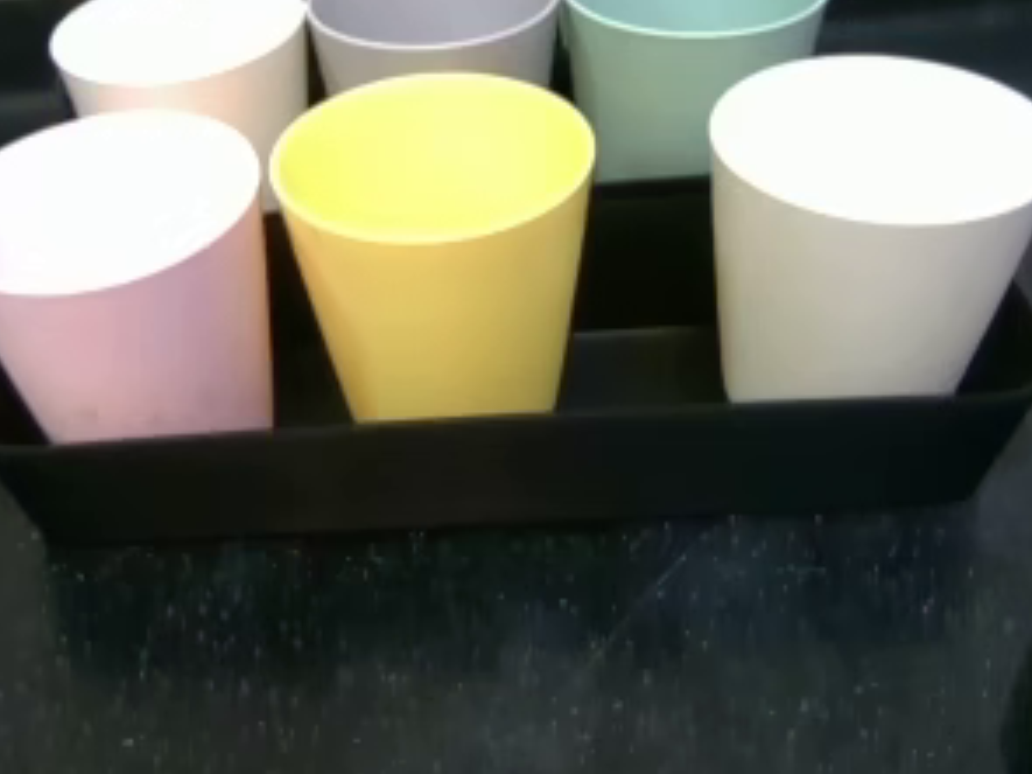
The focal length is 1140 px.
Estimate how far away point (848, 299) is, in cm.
24.4
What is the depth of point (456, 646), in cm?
26.2
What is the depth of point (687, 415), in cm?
25.7
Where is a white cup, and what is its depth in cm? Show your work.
Location: (890, 162)
Edges: (885, 59), (897, 395)
Apparent size = √((897 - 885)² + (395 - 59)²) = 336 px
Actual size ≈ 8.2 cm
Depth = focal length × actual size / apparent size = 1140 × 8.2 / 336 = 27.8 cm
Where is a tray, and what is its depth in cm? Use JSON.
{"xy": [648, 453], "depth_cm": 26.8}
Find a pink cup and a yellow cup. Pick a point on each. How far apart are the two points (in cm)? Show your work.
Pink cup: at (96, 232), depth ≈ 27.9 cm
Yellow cup: at (428, 166), depth ≈ 29.4 cm
Offset across the image ≈ 8.4 cm
Depth offset = 29.4 - 27.9 = 1.5 cm
Distance = √(offset across the image² + depth offset²) = √(8.4² + 1.5²) = 8.5 cm
